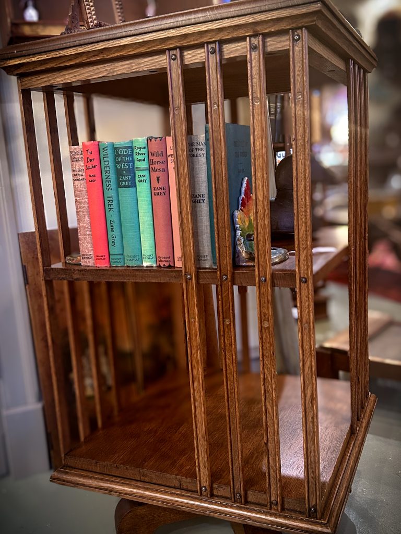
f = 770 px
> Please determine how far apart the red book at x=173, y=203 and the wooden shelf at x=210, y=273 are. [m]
0.121 meters
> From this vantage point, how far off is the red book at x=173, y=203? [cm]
116.6 centimeters
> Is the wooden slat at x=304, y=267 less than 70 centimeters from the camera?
No
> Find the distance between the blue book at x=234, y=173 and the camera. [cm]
114.9 centimeters
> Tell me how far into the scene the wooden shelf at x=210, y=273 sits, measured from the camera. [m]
1.144 meters
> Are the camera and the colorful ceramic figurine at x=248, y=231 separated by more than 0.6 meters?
Yes
